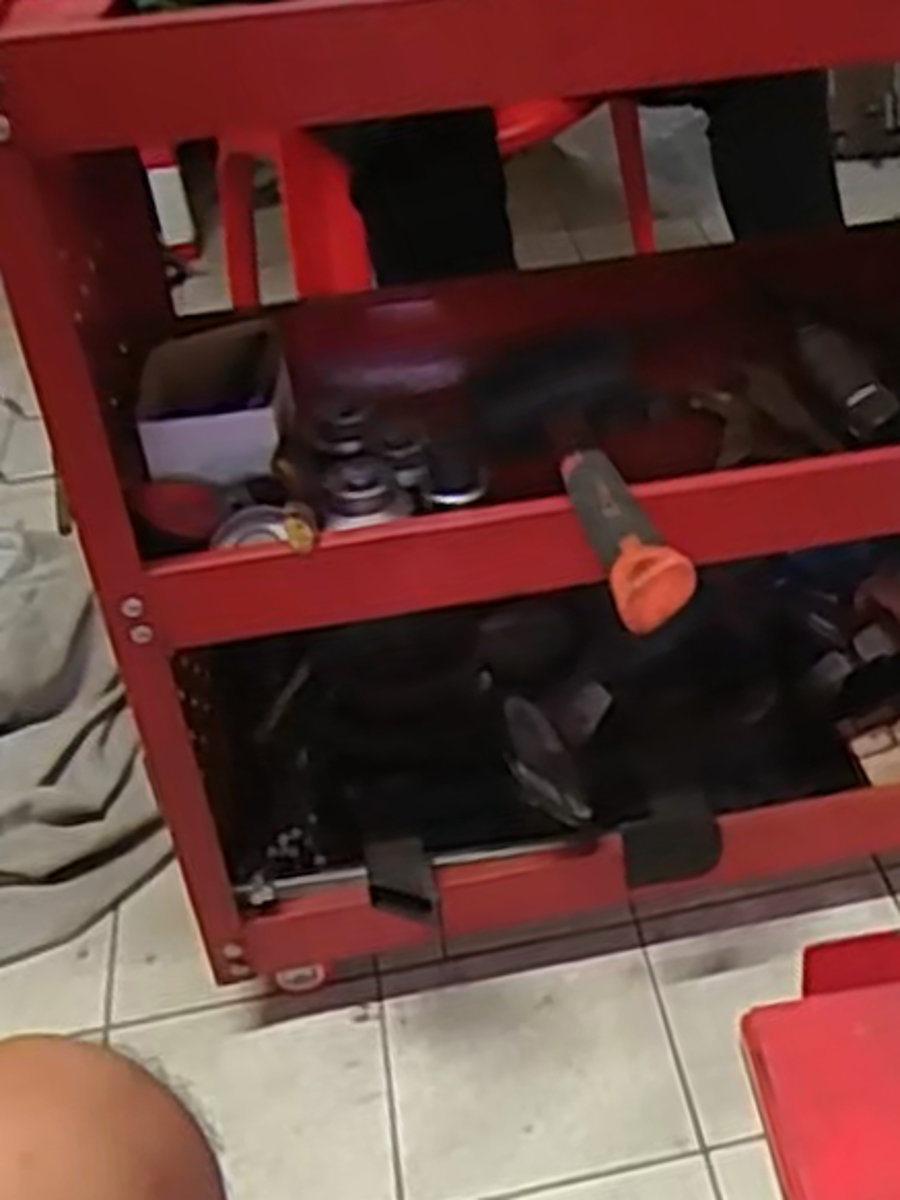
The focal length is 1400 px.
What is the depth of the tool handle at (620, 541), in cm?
77.6
